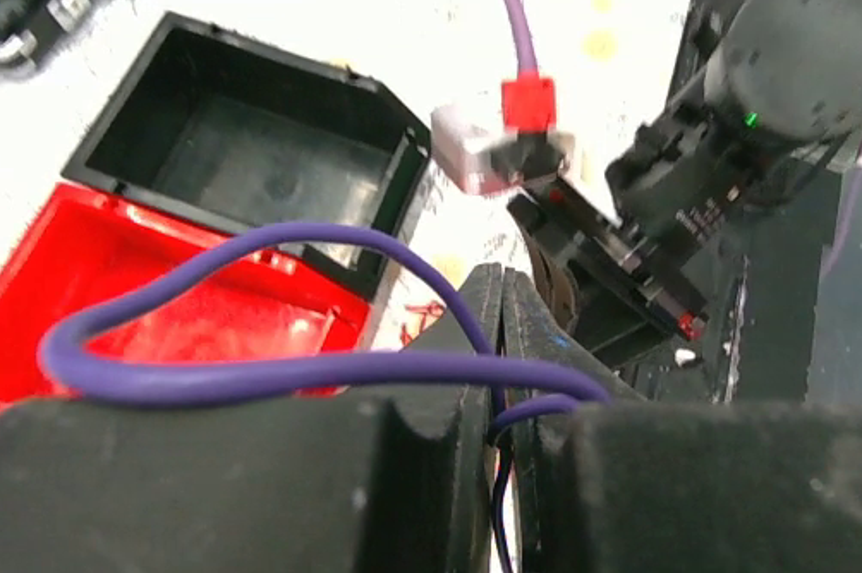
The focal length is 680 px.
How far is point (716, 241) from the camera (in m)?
0.489
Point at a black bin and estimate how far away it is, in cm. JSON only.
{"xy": [230, 134], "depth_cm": 46.7}
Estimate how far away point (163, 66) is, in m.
0.411
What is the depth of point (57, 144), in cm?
44.7
